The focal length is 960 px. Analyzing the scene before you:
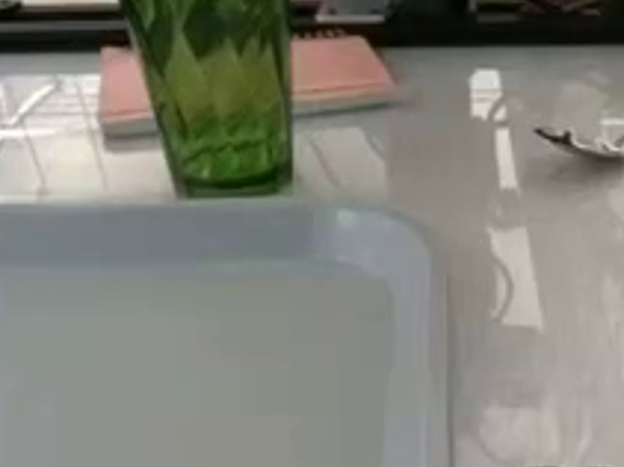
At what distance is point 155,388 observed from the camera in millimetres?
355

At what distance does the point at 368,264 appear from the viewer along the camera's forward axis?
418mm

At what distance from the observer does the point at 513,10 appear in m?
0.719

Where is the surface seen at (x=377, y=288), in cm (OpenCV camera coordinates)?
(2.8, 2.3, 40.3)

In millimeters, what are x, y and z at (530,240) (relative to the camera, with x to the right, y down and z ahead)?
(101, 3, 434)

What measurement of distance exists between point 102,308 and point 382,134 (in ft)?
0.707

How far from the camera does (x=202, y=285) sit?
0.421 metres

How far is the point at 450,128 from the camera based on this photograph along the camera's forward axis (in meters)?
0.560

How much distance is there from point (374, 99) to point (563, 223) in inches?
7.68

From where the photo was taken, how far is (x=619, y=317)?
37.1cm

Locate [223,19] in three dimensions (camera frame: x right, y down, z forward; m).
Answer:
(-0.037, -0.096, 0.461)

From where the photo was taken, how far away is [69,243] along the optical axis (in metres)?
0.448

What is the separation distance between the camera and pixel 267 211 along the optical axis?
0.437 m

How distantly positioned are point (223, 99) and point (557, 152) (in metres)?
0.180

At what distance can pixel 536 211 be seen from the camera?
46.0 centimetres

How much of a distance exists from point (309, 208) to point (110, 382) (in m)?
0.120

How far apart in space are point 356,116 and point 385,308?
225 millimetres

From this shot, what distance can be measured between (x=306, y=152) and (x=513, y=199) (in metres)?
0.131
